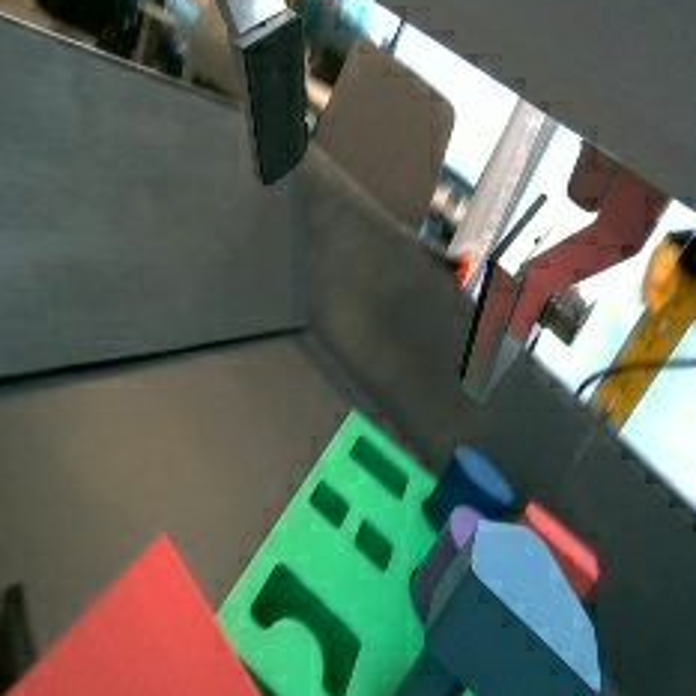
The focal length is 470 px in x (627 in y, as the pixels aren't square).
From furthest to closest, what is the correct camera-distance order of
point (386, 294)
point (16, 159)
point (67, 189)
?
point (386, 294) → point (67, 189) → point (16, 159)

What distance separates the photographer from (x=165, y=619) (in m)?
0.166

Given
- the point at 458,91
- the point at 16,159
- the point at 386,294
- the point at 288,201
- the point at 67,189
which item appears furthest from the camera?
the point at 458,91

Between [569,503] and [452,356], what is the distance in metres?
0.165

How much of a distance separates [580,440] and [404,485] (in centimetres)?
19.5

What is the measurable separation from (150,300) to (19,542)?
0.645 feet

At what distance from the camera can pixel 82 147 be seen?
0.391m

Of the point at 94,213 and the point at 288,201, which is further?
the point at 288,201

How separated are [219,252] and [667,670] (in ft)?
1.760

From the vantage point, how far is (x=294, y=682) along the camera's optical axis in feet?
0.790

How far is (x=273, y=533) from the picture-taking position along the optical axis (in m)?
0.299

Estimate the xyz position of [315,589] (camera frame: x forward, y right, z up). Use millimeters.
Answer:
(287, -20, -111)

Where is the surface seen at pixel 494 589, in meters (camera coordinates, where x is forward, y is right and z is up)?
(0.198, 0.062, -0.077)

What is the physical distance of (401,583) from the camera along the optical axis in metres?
0.327

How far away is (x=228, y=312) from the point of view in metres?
0.504

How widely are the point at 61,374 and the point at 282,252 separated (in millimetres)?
292

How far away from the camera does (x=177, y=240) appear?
0.460 meters

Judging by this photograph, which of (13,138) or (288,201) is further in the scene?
(288,201)

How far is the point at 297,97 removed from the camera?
0.151 metres

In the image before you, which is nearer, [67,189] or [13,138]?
[13,138]

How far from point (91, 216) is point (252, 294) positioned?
0.186 metres

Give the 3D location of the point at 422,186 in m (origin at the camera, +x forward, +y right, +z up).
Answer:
(1.567, 0.252, 0.409)

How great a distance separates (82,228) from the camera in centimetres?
38.2
